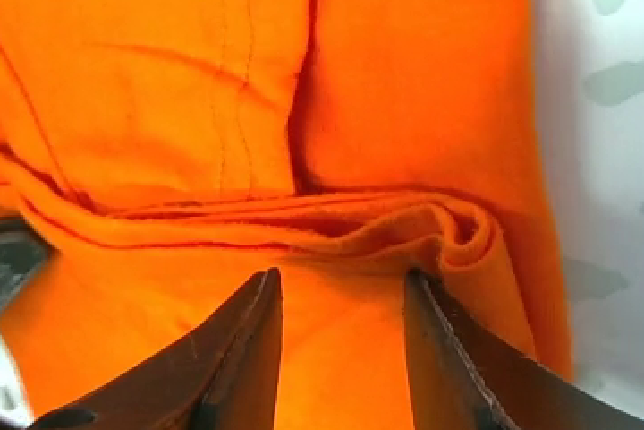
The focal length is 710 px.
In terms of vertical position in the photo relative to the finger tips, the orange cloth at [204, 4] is further up.
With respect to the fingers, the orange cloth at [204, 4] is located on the left.
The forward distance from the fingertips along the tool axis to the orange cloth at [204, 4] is 4 centimeters.
